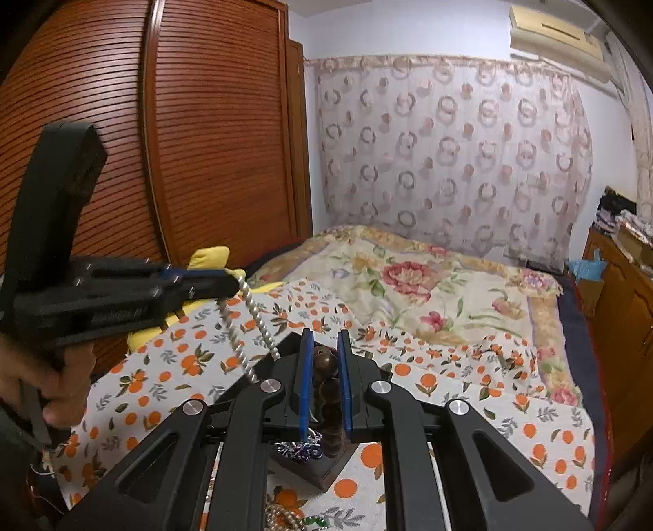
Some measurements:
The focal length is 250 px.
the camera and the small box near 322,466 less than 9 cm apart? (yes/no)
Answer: no
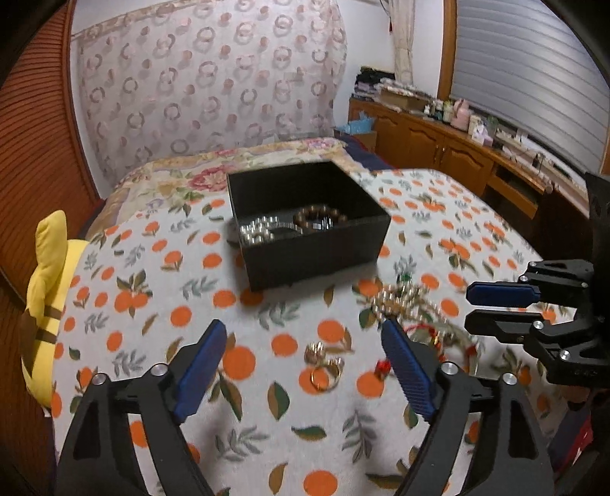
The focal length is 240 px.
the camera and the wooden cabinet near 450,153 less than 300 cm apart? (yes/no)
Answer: yes
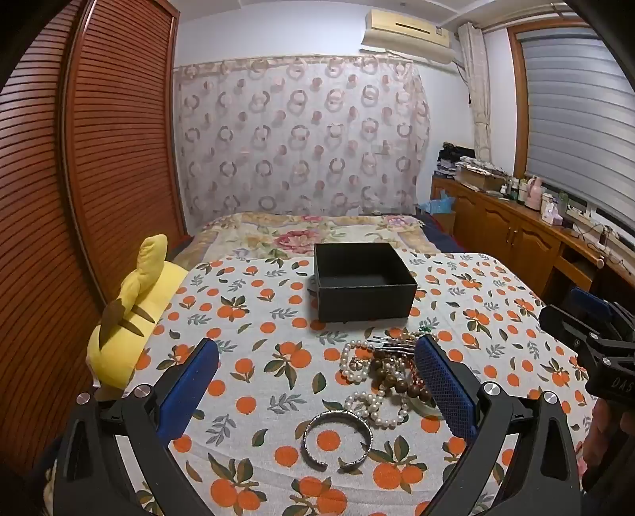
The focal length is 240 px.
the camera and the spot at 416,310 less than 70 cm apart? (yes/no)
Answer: yes
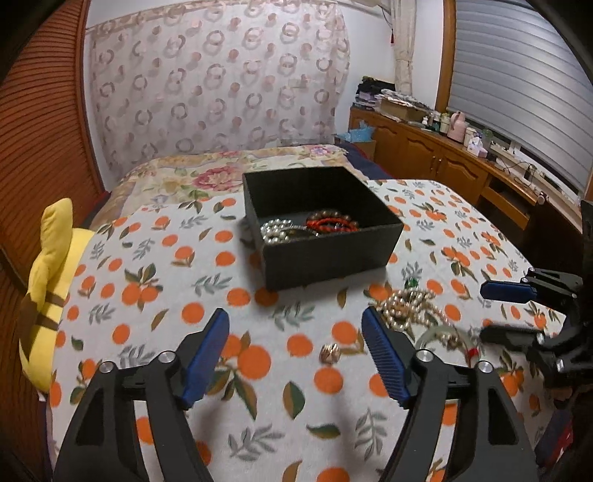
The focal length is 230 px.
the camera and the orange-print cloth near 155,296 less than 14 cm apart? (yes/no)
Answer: no
